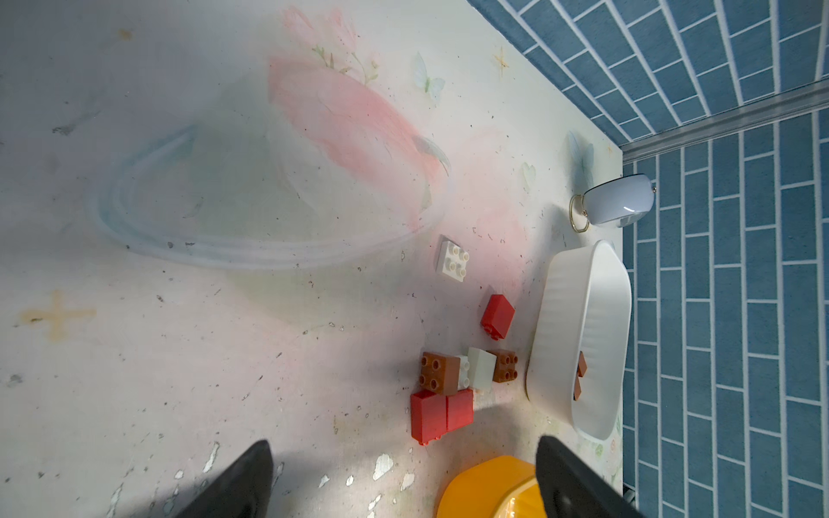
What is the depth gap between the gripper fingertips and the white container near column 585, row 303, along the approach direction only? 24.7 centimeters
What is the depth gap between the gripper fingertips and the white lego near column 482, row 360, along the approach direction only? 18.5 centimeters
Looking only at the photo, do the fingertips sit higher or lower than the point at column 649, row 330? lower
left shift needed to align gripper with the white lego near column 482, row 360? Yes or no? no
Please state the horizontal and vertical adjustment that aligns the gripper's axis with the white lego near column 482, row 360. right by 8.8 centimeters, down by 12.6 centimeters
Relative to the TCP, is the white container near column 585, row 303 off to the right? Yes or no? yes
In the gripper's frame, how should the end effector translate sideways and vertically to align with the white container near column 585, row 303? right by 22.9 centimeters, down by 9.5 centimeters
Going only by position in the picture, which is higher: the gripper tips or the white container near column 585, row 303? the white container near column 585, row 303
